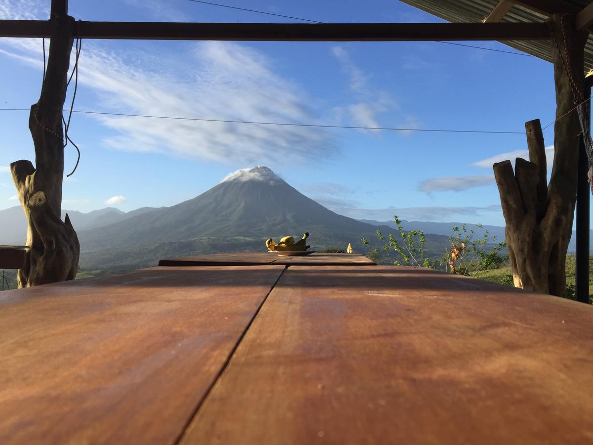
In the real world, how wide is the driftwood post near column 528, row 180?
Answer: 1.6 ft
How long is the shallow plate please?
Answer: 0.8 ft
wondering how long the bunch of banana is
Answer: 0.8 ft
width of the weathered tree trunk post near column 48, row 168?
Answer: 1.1 ft
